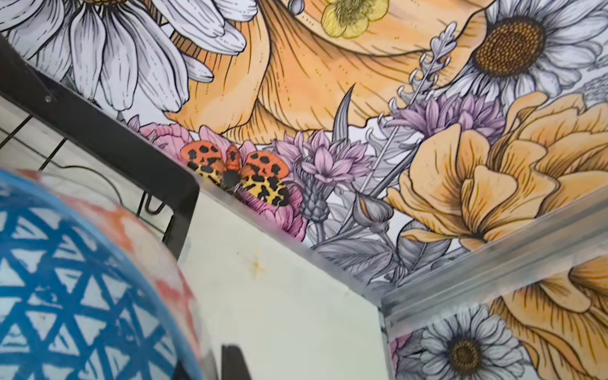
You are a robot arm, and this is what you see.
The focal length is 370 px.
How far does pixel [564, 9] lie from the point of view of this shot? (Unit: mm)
362

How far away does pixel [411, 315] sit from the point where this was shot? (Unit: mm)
595

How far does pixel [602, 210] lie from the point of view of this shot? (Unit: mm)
475

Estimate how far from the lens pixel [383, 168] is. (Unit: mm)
466

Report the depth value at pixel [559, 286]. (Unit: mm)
499

